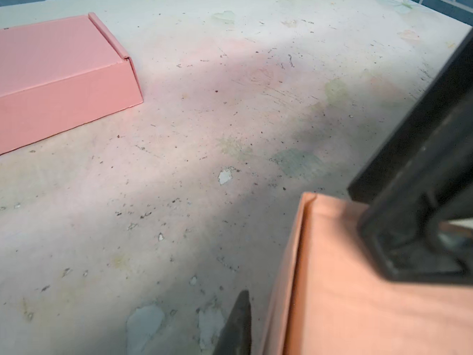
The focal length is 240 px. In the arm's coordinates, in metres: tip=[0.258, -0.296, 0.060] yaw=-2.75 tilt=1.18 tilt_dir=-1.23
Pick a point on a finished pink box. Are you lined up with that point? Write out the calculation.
Finished pink box: pixel (30, 81)
Going straight down, the gripper lands at: (266, 300)
Error right in the image ≈ -0.175 m
Error up in the image ≈ 0.138 m
Image right, in the arm's axes = (cos(yaw), sin(yaw)) = (cos(-2.75), sin(-2.75)) = (-0.924, -0.382)
Image up, in the arm's axes = (-sin(yaw), cos(yaw)) = (0.382, -0.924)
Move = error right × image right + error up × image up = -0.175 × (-0.924, -0.382) + 0.138 × (0.382, -0.924) = (0.214, -0.061) m
New position = tip + move = (0.258, -0.296) + (0.214, -0.061) = (0.472, -0.357) m
Length of the move = √(0.214² + (-0.061)²) = 0.223 m
Lined up (within 0.02 m)? 0.223 ≥ 0.02, so no
